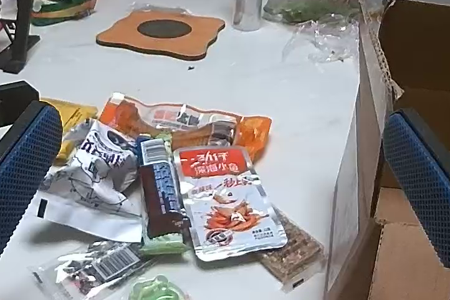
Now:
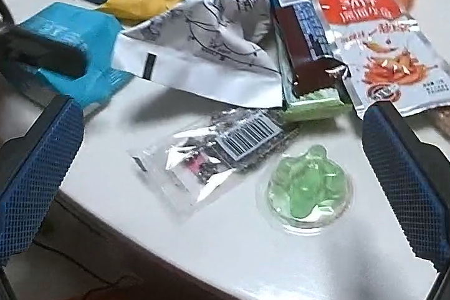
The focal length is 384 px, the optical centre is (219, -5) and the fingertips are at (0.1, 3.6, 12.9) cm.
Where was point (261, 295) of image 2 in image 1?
out of view
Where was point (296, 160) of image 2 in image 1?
[146, 284]
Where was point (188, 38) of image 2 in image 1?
[70, 191]
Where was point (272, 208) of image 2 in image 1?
out of view
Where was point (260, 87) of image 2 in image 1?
[125, 227]
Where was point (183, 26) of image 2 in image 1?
[66, 182]
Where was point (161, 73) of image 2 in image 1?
[50, 213]
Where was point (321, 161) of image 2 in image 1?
[164, 286]
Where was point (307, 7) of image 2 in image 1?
[164, 168]
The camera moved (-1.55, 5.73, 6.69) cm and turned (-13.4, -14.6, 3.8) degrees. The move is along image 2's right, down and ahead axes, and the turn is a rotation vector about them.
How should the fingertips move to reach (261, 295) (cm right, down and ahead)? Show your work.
Same point in image 1: out of view, so can't triangulate
Depth ~ 11.3 cm
Right of the camera ~ 1.6 cm
Down from the camera ~ 11.5 cm
From the fingertips = (right, down, depth) - fingertips = (1.6, 11.5, 11.3) - (0.1, 3.6, 12.9) = (1.5, 7.9, -1.6) cm
Is that point where the fingertips would close? no
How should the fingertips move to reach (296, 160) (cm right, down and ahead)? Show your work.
Same point in image 1: (146, 284)
Lens distortion: too large to triangulate
Depth ~ 15.1 cm
Right of the camera ~ 3.3 cm
Down from the camera ~ 7.1 cm
From the fingertips = (right, down, depth) - fingertips = (3.3, 7.1, 15.1) - (0.1, 3.6, 12.9) = (3.2, 3.5, 2.2) cm
Is that point where the fingertips would close? no
